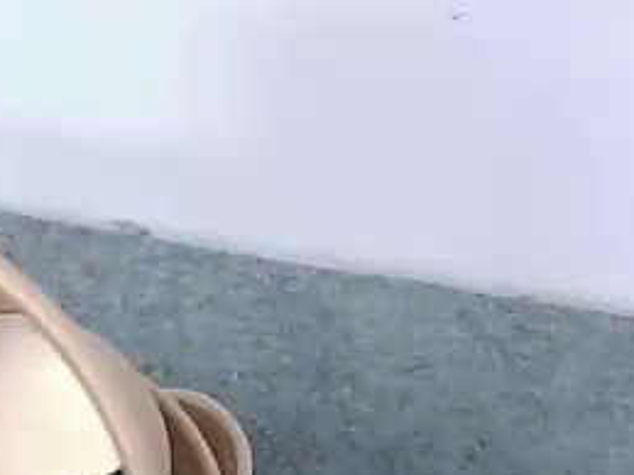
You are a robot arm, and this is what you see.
Given 0.7 m, is the point at (x=537, y=47) nearer the camera than that?
=> Yes.
what depth is the point at (x=33, y=165) at
In m, please.
=> Around 0.438 m.
In this picture, how far from the camera is the point at (x=64, y=236) (m)?
=> The depth is 0.434 m.
Depth to the point at (x=414, y=69), please. In m, please.
=> Close to 0.397 m.
